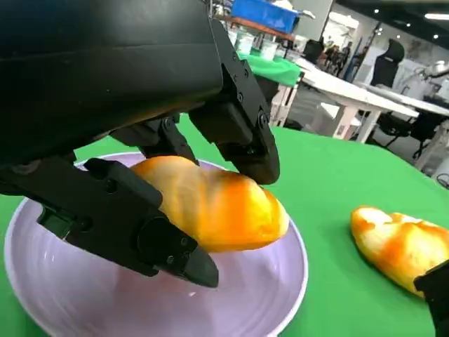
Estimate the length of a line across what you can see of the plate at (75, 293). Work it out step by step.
Physical size ≈ 16.3 cm
Edge pixels: (6, 264), (305, 288)
Size in the image = √((305 − 6)² + (288 − 264)²) = 300 px
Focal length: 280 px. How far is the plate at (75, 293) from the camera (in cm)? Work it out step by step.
Depth = focal length × physical size ÷ size in the image = 280 × 16.3 ÷ 300 = 15.2 cm
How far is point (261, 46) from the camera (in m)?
0.998
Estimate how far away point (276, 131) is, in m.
0.542
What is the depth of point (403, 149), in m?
3.002
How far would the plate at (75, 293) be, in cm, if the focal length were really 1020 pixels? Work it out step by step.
Depth = focal length × physical size ÷ size in the image = 1020 × 16.3 ÷ 300 = 55.4 cm
